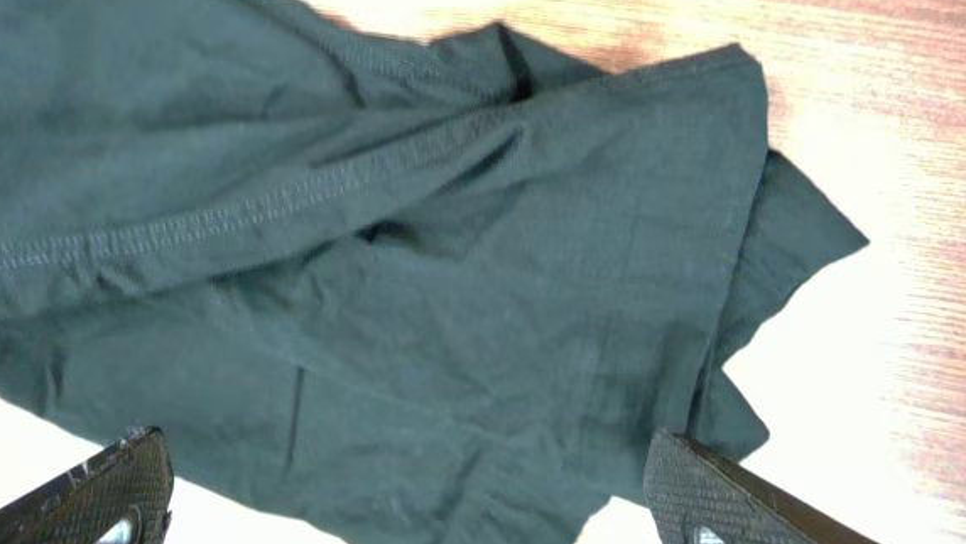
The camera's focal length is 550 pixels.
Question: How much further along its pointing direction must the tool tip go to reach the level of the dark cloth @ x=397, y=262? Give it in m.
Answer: 0.151 m.

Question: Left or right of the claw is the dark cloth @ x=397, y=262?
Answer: Left.

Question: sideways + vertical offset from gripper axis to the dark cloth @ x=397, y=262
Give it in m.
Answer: Left 0.011 m, then down 0.034 m.

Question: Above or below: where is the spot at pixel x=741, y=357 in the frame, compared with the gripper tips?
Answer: Above.

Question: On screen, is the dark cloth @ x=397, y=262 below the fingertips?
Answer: No.

